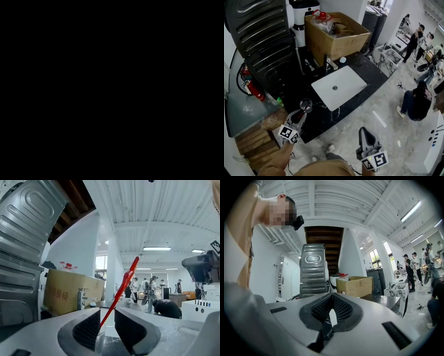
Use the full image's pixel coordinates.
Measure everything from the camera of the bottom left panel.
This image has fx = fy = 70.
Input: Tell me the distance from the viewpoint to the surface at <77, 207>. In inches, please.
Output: 53.3 inches
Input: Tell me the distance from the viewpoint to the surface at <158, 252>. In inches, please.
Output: 127.4 inches
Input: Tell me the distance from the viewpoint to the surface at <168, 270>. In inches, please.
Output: 167.4 inches
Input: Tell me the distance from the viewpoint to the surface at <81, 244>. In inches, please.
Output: 56.8 inches
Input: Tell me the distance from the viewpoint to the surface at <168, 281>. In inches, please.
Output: 161.0 inches
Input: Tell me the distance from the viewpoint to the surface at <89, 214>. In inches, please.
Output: 62.1 inches
